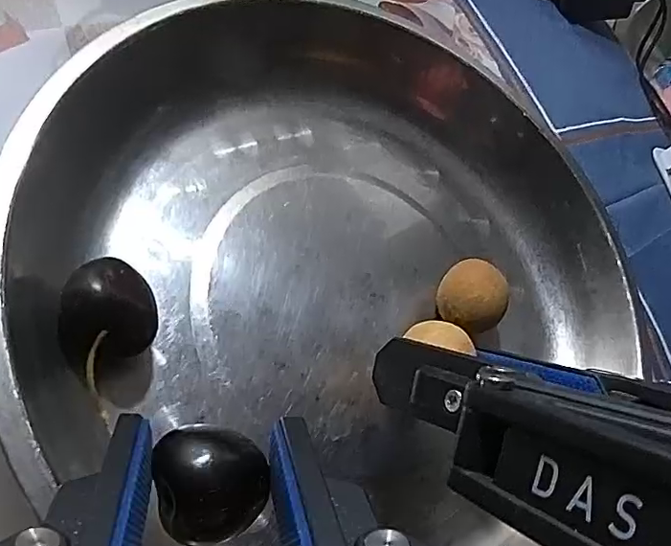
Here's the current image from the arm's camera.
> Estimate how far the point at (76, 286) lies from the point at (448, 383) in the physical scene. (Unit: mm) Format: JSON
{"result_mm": 96}
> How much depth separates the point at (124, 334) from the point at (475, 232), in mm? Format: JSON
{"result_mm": 99}
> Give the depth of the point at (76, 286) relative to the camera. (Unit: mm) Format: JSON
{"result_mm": 139}
